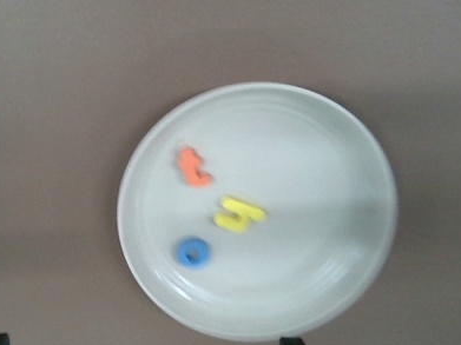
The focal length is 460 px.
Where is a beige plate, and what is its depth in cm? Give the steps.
Pixel: (329, 285)
Opposite edges: (117, 211), (397, 211)
Span in pixels = 397 - 117 = 280 px
True span: about 20.1 cm
Depth = focal length * true span / span in pixels = 460 * 20.1 / 280 = 33.0 cm
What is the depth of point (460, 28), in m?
0.31
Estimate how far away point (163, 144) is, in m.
0.33
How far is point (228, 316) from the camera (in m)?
0.37
